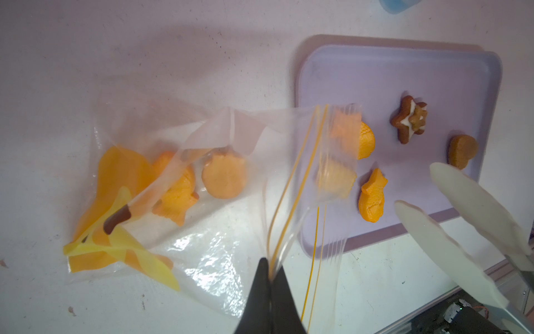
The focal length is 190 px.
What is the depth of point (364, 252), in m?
0.271
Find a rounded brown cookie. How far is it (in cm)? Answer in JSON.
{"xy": [462, 145], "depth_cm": 26.8}
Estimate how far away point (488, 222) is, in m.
0.166
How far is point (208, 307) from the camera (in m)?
0.211
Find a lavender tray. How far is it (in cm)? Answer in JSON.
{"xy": [366, 75], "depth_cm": 20.9}
